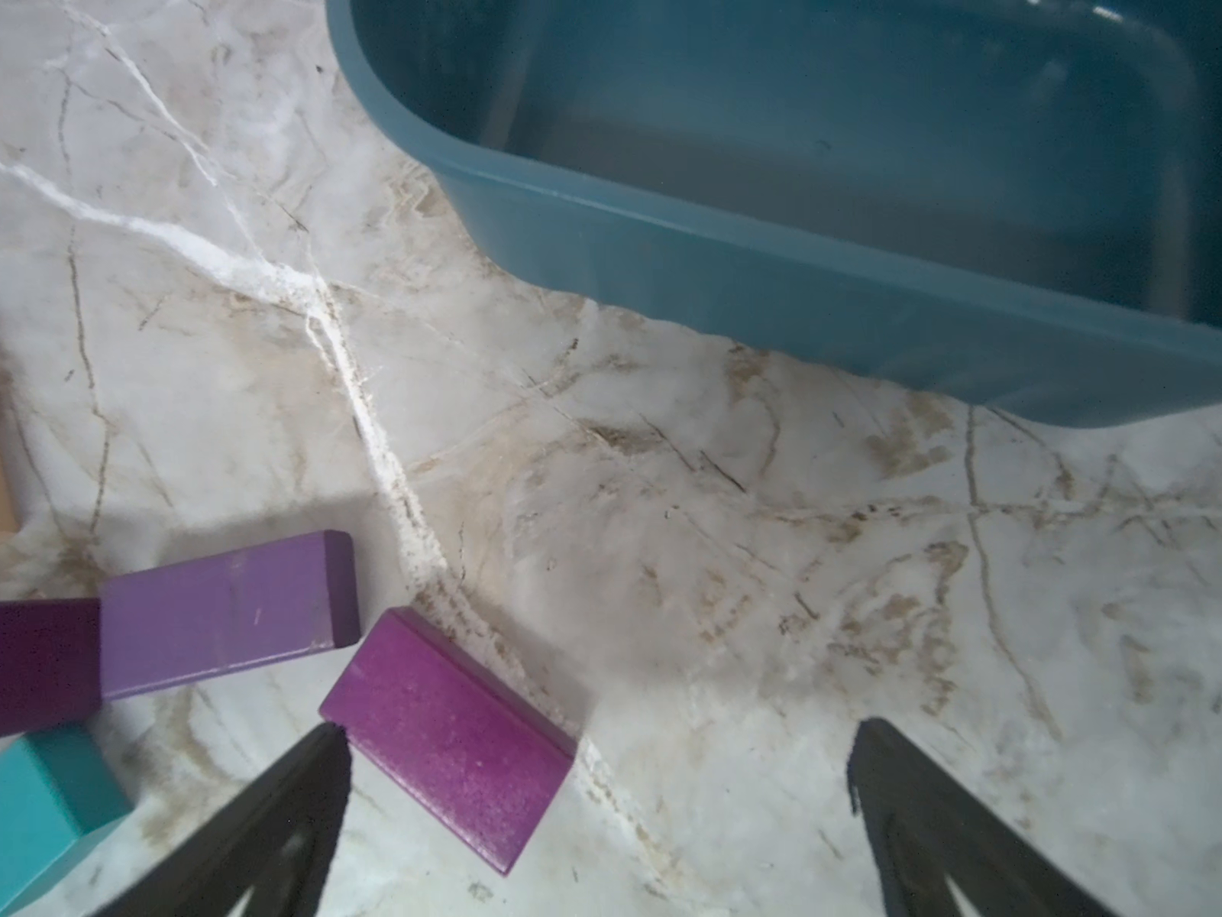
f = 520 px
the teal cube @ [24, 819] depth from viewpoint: 128 millimetres
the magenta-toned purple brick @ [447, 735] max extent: 60 millimetres
